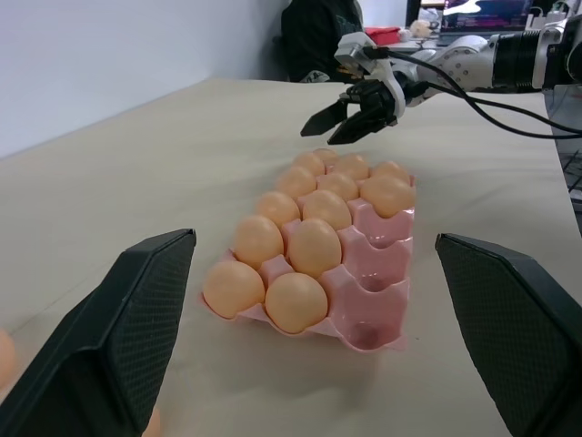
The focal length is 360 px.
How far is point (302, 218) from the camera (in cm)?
30.3
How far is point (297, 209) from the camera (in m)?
0.304
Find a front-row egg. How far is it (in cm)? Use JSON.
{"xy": [314, 252], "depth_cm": 25.2}
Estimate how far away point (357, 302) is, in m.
0.225
